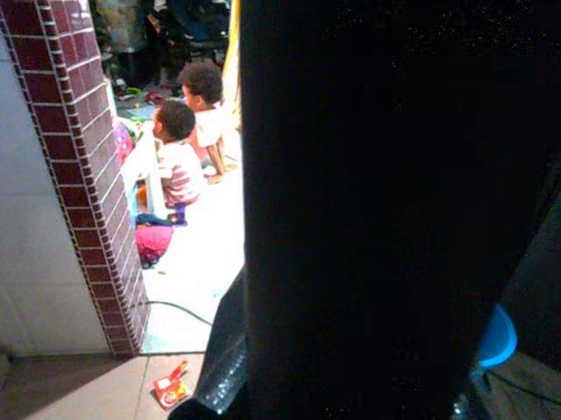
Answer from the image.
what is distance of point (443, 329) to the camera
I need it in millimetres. 66 mm from the camera.
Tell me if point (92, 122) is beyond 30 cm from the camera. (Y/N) Y.
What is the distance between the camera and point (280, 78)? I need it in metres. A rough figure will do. Roughly 0.05 m.
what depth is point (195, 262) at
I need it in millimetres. About 1178 mm from the camera.
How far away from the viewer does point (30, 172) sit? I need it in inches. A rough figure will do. 24 in, roughly.
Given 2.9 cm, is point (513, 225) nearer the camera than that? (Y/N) N.
